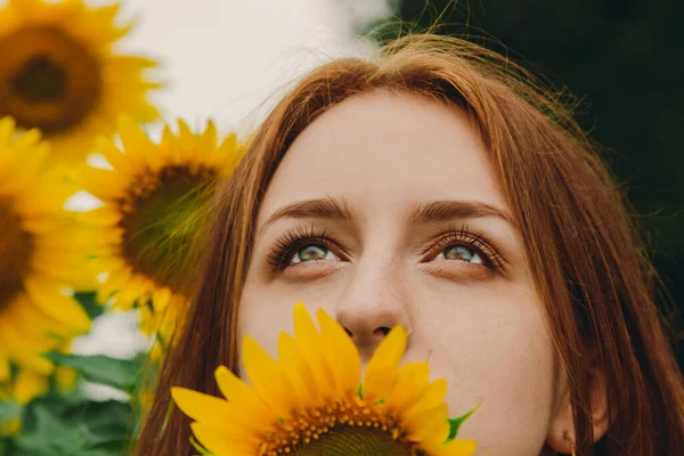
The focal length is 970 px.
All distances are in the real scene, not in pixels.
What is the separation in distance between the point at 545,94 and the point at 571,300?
0.68 meters

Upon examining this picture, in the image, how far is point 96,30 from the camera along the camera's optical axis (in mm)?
2850

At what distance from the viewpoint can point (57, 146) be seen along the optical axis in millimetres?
2775

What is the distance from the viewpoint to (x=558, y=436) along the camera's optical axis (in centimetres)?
178

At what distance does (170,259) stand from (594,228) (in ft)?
3.28

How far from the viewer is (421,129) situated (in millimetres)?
1844

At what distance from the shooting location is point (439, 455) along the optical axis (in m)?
1.16

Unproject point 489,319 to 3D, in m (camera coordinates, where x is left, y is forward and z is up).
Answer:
(-0.25, 1.62, -0.15)

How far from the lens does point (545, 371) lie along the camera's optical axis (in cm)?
168

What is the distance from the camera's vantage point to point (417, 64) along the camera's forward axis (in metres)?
2.07

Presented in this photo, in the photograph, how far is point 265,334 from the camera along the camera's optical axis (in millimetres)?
1731

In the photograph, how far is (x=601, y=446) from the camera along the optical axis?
1984mm

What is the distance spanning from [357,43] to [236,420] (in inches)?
51.9

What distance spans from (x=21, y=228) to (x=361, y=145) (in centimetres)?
96

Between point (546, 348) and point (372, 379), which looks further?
point (546, 348)

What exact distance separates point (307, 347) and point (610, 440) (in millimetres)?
1018

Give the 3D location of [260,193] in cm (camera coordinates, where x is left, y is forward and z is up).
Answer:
(17, 205, 7)

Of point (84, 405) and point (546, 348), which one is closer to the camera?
point (546, 348)

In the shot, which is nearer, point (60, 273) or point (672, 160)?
point (60, 273)

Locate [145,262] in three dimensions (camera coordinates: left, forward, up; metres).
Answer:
(0.46, 2.29, -0.08)

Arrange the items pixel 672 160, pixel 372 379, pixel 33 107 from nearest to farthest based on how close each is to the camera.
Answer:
pixel 372 379 → pixel 33 107 → pixel 672 160

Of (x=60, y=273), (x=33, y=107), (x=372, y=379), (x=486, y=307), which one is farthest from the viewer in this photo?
(x=33, y=107)

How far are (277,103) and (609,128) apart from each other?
508 cm
